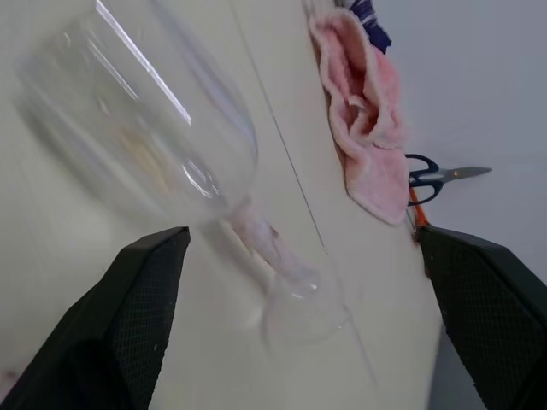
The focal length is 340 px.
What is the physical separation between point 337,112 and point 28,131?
1.058 feet

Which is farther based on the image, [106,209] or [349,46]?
[349,46]

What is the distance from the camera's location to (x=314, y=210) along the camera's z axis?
310 millimetres

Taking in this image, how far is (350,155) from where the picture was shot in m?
0.38

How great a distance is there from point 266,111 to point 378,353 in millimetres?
271

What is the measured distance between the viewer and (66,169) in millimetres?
133

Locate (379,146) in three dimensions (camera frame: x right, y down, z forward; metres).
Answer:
(0.155, -0.085, 0.478)

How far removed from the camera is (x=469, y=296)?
7.6 cm

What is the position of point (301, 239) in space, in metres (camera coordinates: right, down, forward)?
(0.025, 0.027, 0.276)

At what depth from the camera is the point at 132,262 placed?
0.235ft

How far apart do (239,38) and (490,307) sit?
0.27 m

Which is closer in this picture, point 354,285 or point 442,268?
point 442,268

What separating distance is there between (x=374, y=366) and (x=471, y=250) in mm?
308

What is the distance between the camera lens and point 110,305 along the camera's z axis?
6.1cm

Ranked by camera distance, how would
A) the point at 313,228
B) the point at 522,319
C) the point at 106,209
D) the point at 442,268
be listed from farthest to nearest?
the point at 313,228 > the point at 106,209 > the point at 442,268 > the point at 522,319

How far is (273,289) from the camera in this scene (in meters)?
0.23

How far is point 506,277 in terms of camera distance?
6.6 cm

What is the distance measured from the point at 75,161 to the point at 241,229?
101 mm

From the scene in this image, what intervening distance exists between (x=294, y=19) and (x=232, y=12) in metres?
0.13

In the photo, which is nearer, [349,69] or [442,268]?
[442,268]

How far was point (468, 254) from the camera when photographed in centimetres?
7.6

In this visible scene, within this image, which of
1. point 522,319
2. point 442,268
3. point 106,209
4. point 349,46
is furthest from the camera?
point 349,46

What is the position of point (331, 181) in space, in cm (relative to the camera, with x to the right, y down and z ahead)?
(6.4, -2.6, 35.8)
